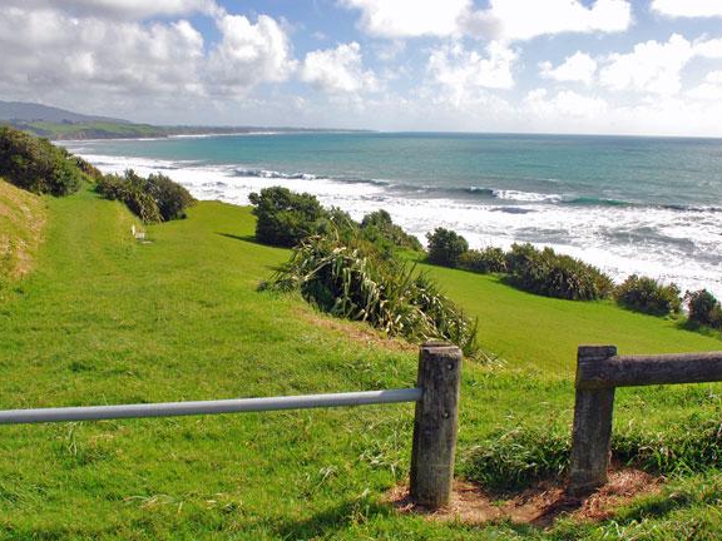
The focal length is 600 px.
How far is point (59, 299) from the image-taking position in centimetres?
1099

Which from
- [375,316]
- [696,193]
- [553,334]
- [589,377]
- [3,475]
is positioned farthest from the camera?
[696,193]

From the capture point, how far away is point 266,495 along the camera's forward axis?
4.31 meters

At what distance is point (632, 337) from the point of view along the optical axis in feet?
57.4

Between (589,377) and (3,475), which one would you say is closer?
(589,377)

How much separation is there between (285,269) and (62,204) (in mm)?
14060

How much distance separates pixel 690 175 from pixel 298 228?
70151 millimetres

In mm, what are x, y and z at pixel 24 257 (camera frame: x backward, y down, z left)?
(-13534, -303, 7755)

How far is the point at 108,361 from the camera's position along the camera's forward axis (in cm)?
766

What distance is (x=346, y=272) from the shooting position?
11388mm

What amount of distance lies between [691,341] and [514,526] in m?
17.4

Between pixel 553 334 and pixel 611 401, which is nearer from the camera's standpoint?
pixel 611 401

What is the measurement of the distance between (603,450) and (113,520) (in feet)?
10.9

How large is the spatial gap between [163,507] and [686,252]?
36394 mm

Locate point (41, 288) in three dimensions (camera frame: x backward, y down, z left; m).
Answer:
(-11.68, 0.36, 6.34)

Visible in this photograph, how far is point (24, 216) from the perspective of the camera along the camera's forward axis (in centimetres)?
1748

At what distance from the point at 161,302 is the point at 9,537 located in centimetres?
693

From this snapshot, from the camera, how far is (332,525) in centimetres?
389

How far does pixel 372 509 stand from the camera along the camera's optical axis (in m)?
4.05

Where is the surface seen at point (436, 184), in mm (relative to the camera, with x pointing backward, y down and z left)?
(-68856, -9814, -8634)

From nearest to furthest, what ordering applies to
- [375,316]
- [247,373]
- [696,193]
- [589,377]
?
[589,377] → [247,373] → [375,316] → [696,193]

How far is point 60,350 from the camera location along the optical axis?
27.0 feet

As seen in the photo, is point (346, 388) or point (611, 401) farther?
point (346, 388)
